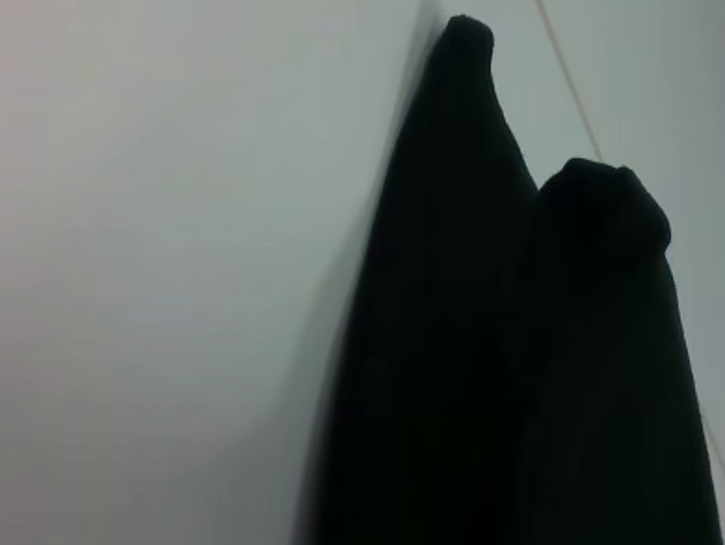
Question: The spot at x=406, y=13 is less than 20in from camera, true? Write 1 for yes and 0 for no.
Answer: 1

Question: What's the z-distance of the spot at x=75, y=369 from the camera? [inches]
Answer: 5.8in.

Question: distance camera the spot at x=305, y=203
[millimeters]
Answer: 205mm.

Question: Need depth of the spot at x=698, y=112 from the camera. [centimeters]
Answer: 52.6cm.

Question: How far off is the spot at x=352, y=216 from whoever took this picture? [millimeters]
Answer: 219mm.

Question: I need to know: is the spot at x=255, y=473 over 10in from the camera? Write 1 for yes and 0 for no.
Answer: 0

